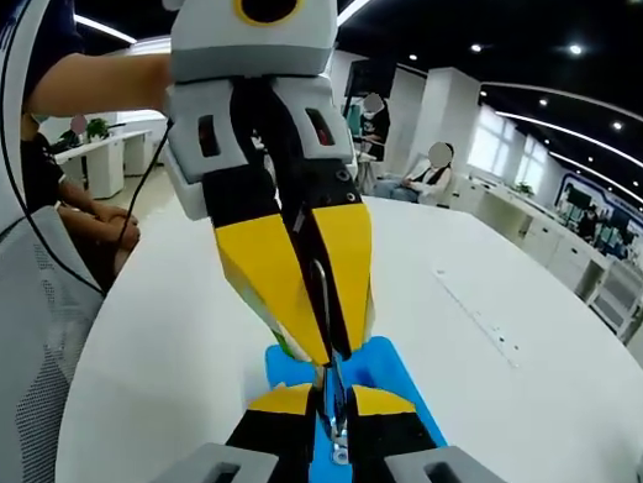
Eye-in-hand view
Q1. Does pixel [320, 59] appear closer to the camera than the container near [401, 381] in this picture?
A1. Yes.

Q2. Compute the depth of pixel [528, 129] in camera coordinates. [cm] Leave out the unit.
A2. 416.2

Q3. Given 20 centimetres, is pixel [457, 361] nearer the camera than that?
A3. No.

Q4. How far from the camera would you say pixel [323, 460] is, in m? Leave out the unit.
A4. 0.160

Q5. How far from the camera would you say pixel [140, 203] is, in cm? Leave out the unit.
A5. 242.4

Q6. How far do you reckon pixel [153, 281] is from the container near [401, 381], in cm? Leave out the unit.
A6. 35.5

